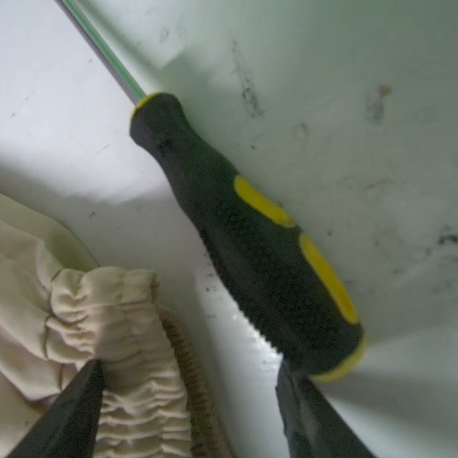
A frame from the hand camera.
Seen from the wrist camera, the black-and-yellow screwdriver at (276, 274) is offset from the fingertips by 0.8 inches to the right.
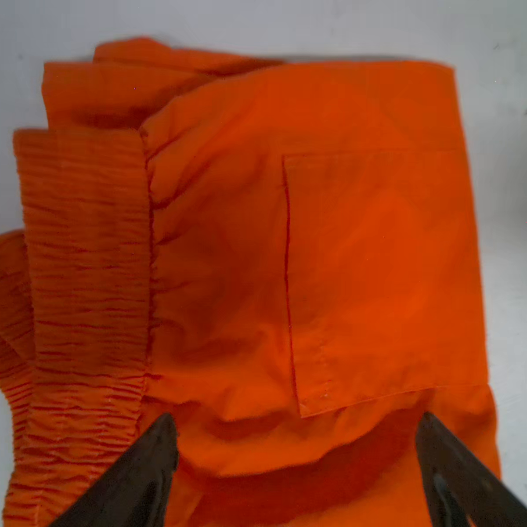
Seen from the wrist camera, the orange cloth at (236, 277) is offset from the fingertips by 1.2 inches to the left.
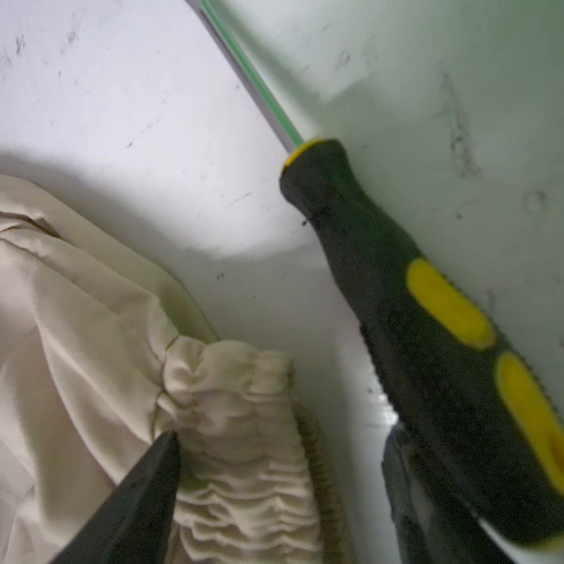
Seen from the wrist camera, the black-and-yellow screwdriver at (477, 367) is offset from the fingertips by 1.3 inches to the right.
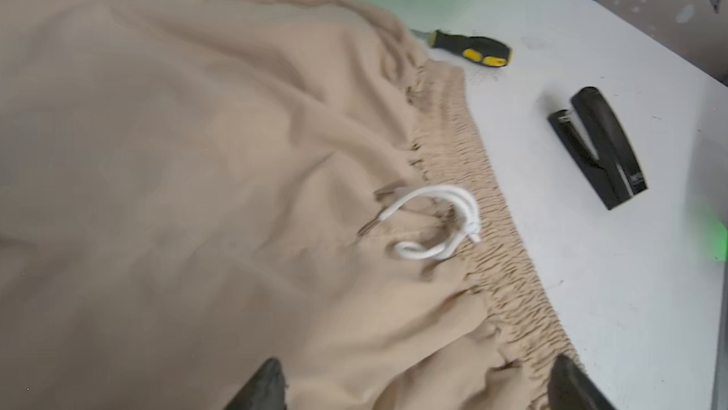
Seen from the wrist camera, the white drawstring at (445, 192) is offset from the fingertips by 1.0 inches to the right.
